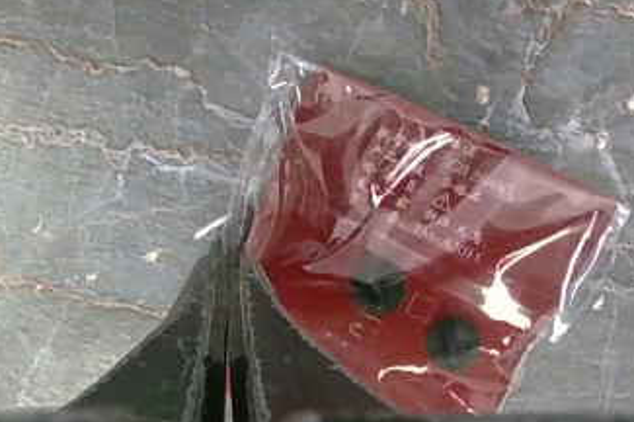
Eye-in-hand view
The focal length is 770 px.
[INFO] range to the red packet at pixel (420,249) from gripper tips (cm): 3.8
